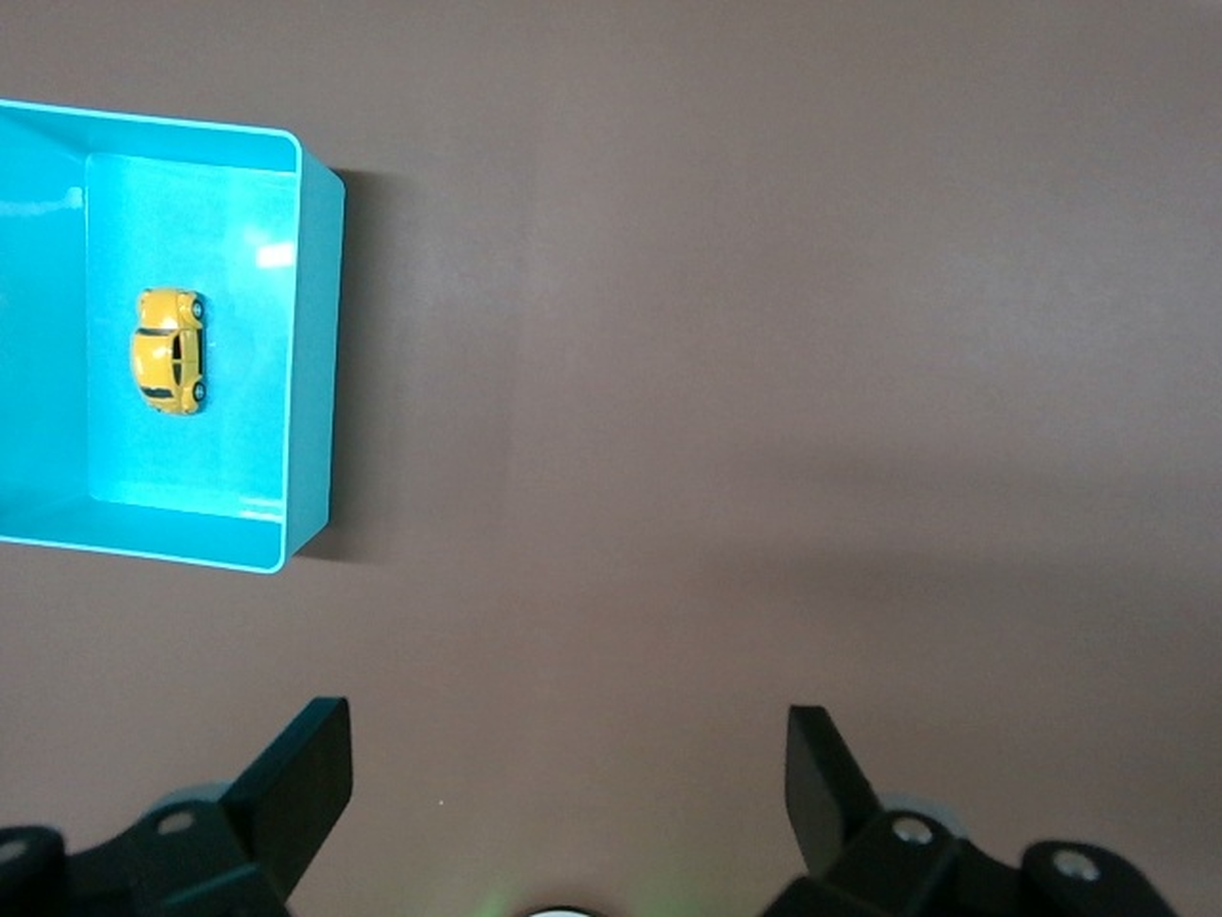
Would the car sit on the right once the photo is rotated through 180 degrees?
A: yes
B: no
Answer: A
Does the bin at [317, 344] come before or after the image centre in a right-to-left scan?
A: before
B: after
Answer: B
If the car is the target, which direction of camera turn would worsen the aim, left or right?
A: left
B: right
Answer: B
